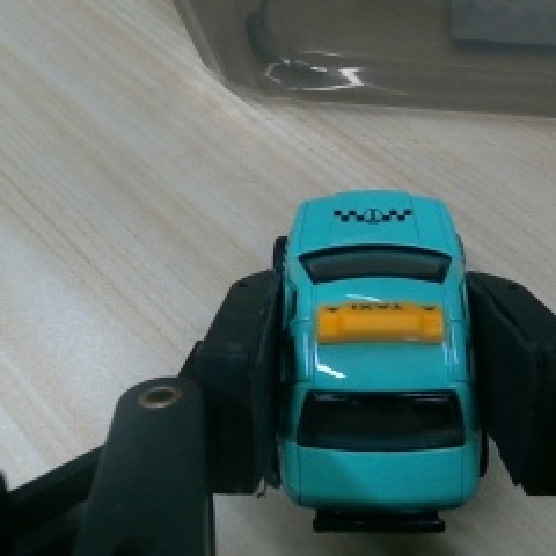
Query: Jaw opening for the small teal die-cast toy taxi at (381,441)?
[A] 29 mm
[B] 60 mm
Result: A
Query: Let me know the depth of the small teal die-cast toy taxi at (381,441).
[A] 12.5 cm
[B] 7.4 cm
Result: B
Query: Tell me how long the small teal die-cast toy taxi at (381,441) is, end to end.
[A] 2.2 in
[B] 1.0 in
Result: A
